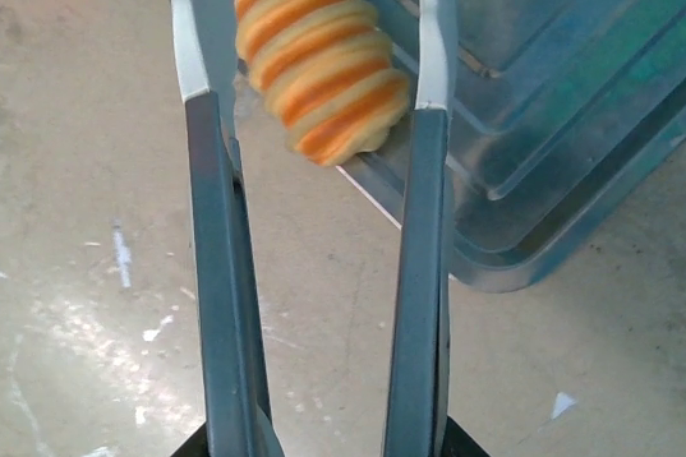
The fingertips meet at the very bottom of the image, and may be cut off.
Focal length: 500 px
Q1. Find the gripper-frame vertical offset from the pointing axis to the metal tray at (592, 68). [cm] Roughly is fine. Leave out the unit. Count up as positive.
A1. 5

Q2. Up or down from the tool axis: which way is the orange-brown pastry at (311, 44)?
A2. up

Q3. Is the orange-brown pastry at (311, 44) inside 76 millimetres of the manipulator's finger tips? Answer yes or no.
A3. No

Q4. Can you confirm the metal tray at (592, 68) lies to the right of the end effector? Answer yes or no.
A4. Yes

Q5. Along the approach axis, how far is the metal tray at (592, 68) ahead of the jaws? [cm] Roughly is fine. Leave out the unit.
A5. 20

